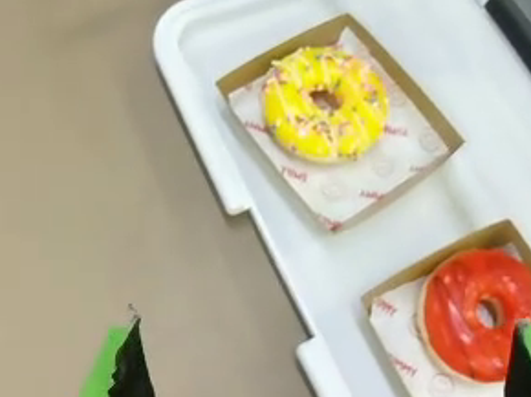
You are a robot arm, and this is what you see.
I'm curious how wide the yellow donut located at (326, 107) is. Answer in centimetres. approximately 9.2 cm
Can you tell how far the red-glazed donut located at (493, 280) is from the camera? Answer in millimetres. approximately 435 mm
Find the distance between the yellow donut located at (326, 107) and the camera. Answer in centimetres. approximately 48.9 cm
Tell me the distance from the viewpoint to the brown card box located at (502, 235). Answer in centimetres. approximately 46.0 cm
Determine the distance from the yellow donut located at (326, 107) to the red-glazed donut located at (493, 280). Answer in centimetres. approximately 17.4 cm
